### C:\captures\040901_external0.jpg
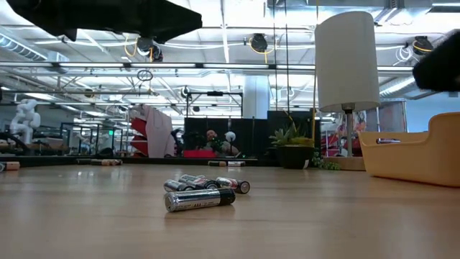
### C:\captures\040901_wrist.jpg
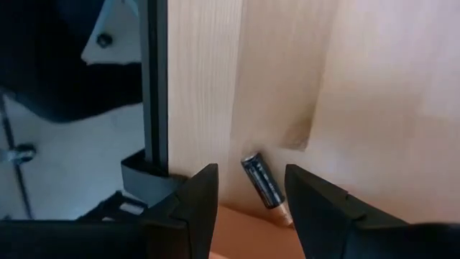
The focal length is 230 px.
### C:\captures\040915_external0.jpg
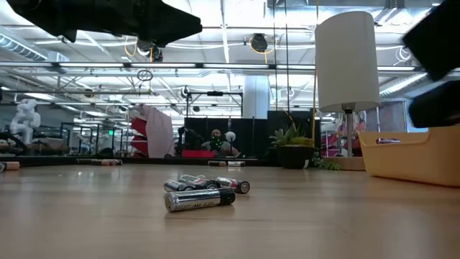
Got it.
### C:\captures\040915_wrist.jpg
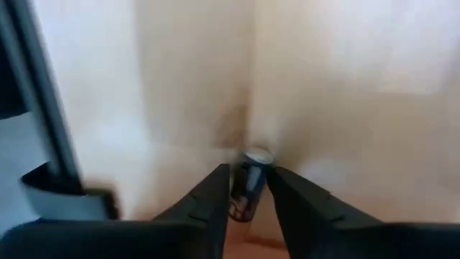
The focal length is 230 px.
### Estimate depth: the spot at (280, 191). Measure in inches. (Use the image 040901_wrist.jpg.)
about 5.7 inches

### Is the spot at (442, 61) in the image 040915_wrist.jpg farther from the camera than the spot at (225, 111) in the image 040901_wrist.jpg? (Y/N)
N

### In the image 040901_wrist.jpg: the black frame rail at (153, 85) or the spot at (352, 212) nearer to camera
the spot at (352, 212)

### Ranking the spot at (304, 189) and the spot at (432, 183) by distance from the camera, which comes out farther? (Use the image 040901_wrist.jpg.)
the spot at (432, 183)

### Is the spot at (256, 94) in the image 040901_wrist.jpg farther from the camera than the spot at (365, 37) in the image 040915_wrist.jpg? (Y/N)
Y

